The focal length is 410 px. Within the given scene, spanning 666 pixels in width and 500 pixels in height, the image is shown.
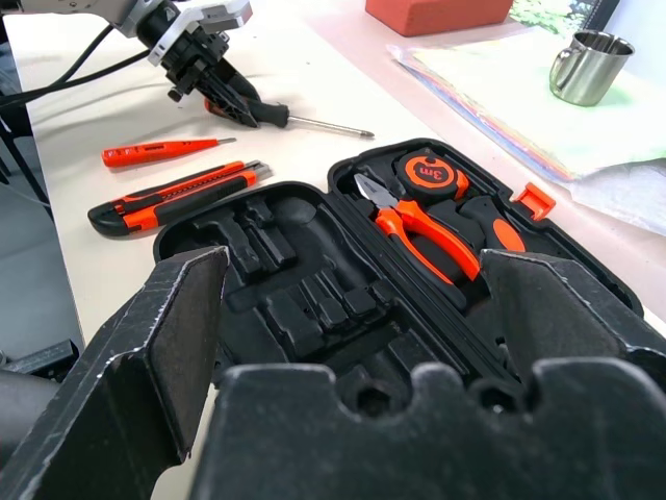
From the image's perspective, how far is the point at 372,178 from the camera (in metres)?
0.34

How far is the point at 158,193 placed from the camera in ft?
1.06

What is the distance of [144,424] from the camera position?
2.38 inches

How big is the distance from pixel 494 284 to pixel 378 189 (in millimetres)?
237

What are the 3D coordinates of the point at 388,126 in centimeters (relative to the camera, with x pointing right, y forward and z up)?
(6.5, 43.5, 12.9)

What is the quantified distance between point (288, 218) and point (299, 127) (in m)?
0.15

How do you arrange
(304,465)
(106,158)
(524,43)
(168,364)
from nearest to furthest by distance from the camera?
(304,465) → (168,364) → (106,158) → (524,43)

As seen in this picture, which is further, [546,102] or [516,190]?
[546,102]

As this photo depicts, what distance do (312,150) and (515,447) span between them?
37.5cm

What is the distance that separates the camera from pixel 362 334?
0.25m

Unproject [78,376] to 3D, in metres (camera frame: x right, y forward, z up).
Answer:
(-0.034, 0.055, -0.017)

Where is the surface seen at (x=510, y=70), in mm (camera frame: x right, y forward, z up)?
(241, 536, 235)

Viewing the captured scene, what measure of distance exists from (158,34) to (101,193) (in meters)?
0.14

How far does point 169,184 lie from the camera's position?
0.33 m

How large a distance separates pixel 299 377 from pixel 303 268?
0.23m

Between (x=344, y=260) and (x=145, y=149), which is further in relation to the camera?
(x=145, y=149)

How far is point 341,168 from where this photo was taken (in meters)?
0.34

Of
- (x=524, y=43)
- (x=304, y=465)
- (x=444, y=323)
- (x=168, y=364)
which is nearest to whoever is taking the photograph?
(x=304, y=465)

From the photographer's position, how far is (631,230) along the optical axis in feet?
1.14

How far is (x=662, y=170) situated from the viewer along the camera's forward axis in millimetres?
405

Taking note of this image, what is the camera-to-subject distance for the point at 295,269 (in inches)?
11.25

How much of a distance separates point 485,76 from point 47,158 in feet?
1.63
